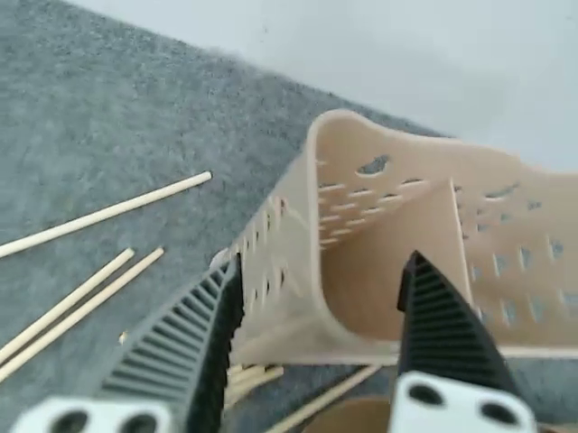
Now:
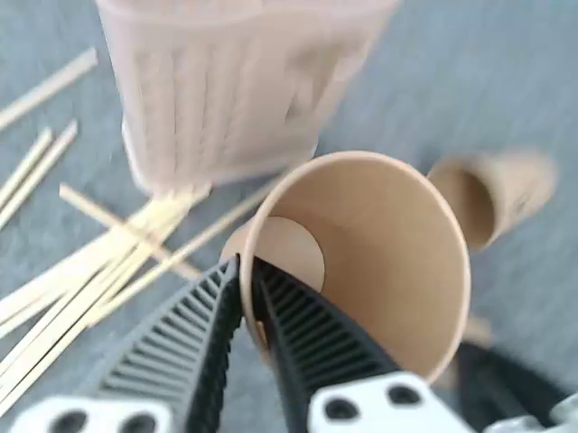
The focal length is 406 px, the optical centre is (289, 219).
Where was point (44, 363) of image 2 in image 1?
out of view
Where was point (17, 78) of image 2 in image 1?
[120, 171]
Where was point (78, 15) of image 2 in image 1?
[207, 120]
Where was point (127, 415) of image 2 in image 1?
on the gripper
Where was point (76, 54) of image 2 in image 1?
[191, 165]
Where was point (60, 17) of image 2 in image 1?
[189, 116]
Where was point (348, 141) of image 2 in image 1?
hidden
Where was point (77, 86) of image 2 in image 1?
[180, 202]
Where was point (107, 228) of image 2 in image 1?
hidden
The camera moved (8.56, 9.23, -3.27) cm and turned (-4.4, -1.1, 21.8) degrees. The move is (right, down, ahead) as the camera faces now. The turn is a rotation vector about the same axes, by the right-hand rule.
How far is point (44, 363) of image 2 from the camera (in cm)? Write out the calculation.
Same point in image 1: out of view, so can't triangulate
Estimated depth ≈ 24.2 cm
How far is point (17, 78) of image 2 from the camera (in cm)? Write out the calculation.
Same point in image 1: (120, 171)
Lens distortion: small
With the camera's turn undone = (120, 171) rotated by (4.4, 1.1, -21.8) degrees = (116, 205)
Disparity in y = 205 − 78 = 127 px
Pixels from centre = 205 − 219 = -14 px
Depth = (focal length × move down − pixels from centre × move ahead) ÷ disparity = (406 × 9.23 − (-14) × (-3.27)) ÷ 127 = (3747.38 − 45.78) ÷ 127 = 3701.6 ÷ 127 = 29.1 cm
